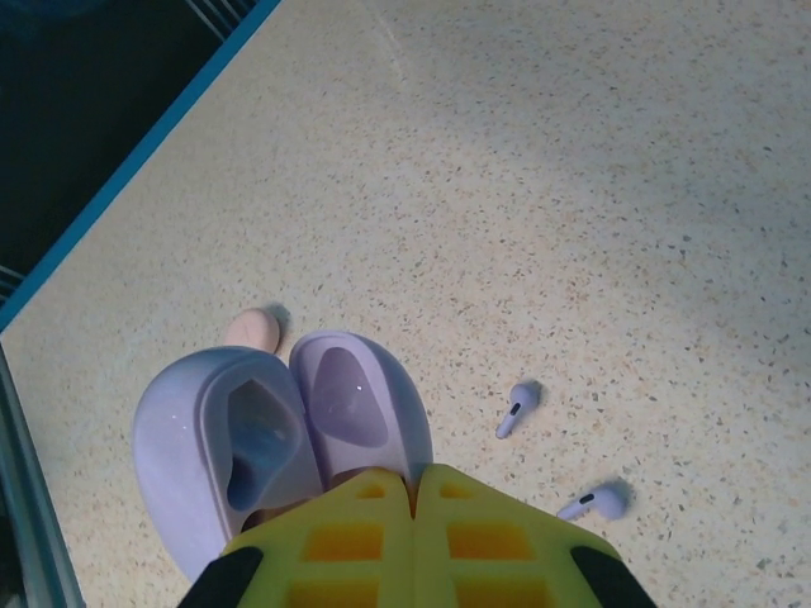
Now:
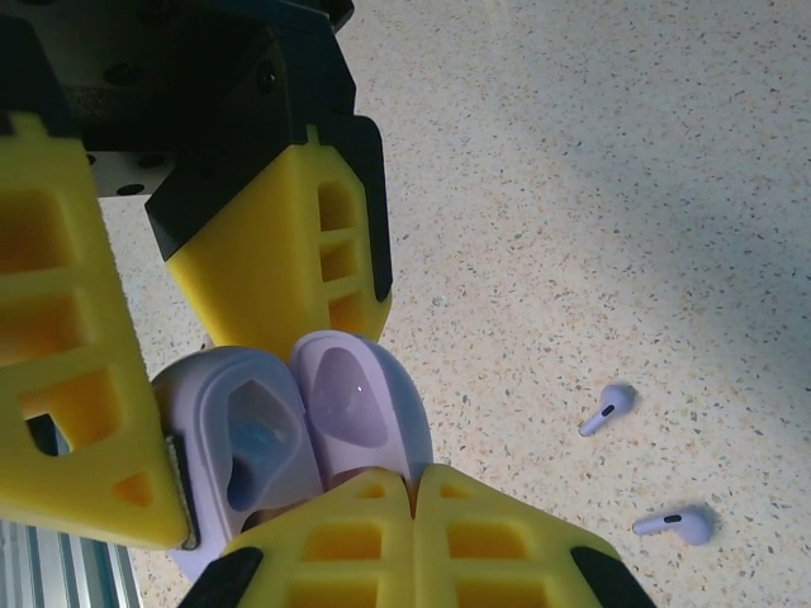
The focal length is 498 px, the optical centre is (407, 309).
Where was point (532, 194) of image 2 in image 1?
[425, 223]
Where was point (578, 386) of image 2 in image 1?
[490, 393]
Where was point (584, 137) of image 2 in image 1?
[462, 162]
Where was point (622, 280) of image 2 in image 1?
[514, 284]
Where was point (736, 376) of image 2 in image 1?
[625, 351]
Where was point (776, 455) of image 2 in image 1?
[671, 416]
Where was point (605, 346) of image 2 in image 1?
[508, 349]
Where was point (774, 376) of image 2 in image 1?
[658, 343]
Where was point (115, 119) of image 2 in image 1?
moved
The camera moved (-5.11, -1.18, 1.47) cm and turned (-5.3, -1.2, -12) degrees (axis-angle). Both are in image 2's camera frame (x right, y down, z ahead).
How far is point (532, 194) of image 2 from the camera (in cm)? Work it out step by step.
In image 1: (425, 223)
Lens distortion: small
Corrected for the turn = (425, 223) rotated by (5.3, 1.2, 12) degrees = (459, 182)
Shift in x = 459 − 532 = -73 px
Pixels from centre = 459 − 407 = 52 px
Depth = (focal length × move right − pixels from centre × move ahead) / shift = (498 × (-5.11) − 52 × 1.47) / (-73) = (-2544.78 − 76.44) / (-73) = -2621.22 / (-73) = 35.9 cm
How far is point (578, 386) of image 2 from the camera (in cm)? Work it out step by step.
In image 1: (490, 393)
Lens distortion: small
Corrected for the turn = (490, 393) rotated by (5.3, 1.2, 12) degrees = (485, 363)
Shift in x = 485 − 578 = -93 px
Pixels from centre = 485 − 407 = 78 px
Depth = (focal length × move right − pixels from centre × move ahead) / shift = (498 × (-5.11) − 78 × 1.47) / (-93) = (-2544.78 − 114.66) / (-93) = -2659.44 / (-93) = 28.6 cm
